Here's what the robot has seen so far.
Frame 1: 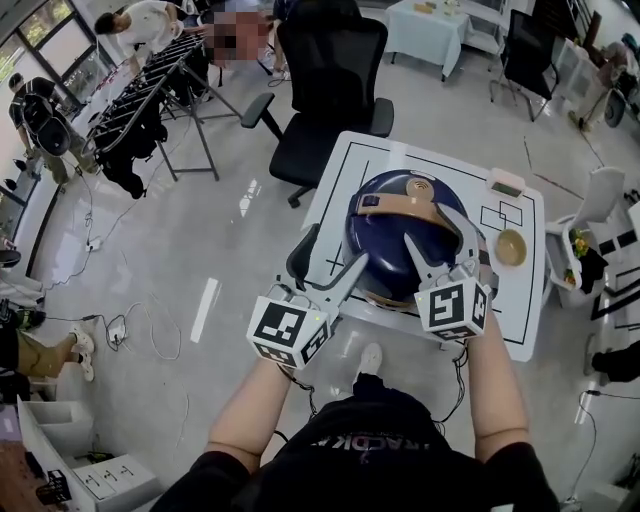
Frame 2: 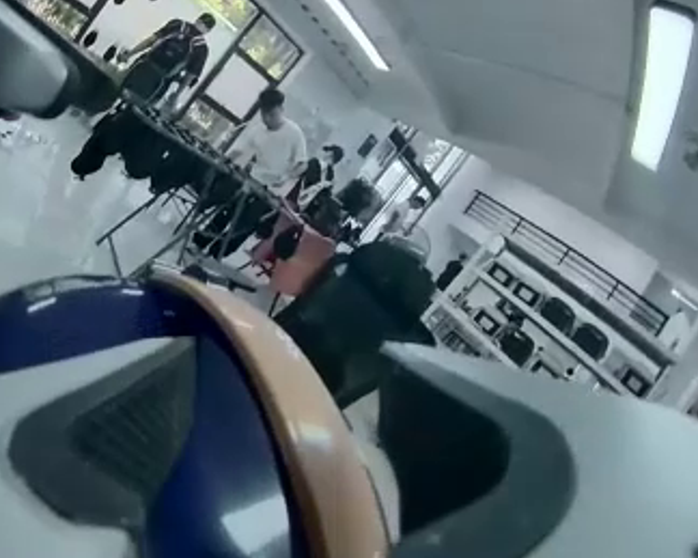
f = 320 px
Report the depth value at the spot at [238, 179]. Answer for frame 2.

5.1 ft.

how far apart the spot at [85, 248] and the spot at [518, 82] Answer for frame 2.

11.2 ft.

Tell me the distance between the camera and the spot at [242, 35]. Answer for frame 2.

10.4 ft.

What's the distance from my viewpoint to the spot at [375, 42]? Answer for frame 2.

9.4 ft.

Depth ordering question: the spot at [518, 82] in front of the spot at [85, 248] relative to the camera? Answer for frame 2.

No.

